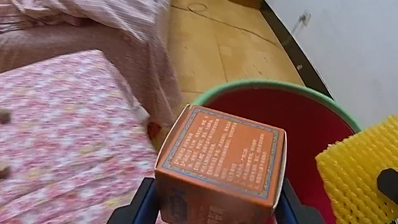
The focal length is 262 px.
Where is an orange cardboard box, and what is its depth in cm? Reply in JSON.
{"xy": [222, 171], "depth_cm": 9.9}
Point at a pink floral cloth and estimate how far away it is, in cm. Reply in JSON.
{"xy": [73, 142], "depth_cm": 23.5}
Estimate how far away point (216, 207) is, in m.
0.10
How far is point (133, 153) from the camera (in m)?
0.24
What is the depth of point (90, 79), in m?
0.31
